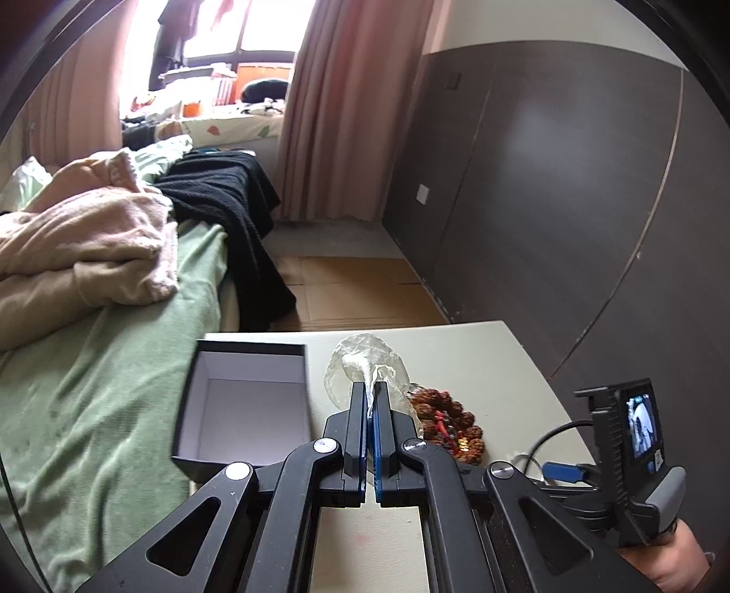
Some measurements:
Prompt: Say the depth of the open black box near 247,406. [centimeters]
Response: Approximately 24.1 cm

Prompt: What distance is point 577,408 from the camera at in centimeters?
Response: Approximately 55.8 cm

Prompt: The counter near 479,361 is how far from the camera in centimeters?
Response: Approximately 35.5 cm

Prompt: Estimate the distance from the camera to point 210,321. [centimeters]
Response: Approximately 37.8 cm

Prompt: Which object, point 415,78 or point 516,512, has more distance to the camera?
Response: Point 415,78

Prompt: Could you tell me how far apart point 577,408 and the open black box near 247,406 really are in centimeters?
Response: Approximately 75.8 cm

Prompt: Estimate the real-world distance between point 210,321 and the counter near 479,361. [centimeters]
Response: Approximately 39.3 cm

Prompt: What's the distance between point 415,78 and point 406,99 in centimeters?
Response: Approximately 14.8 cm

